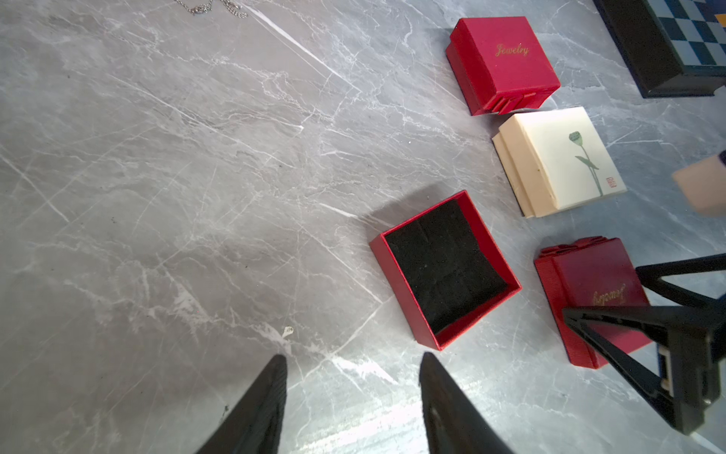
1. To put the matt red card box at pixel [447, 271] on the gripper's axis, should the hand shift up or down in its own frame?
Down.
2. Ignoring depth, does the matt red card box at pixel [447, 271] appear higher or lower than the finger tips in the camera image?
Higher.
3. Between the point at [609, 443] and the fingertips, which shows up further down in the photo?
The point at [609, 443].
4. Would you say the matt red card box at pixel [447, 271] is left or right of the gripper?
Right.
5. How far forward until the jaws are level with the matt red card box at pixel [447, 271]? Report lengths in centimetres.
10.3 centimeters.
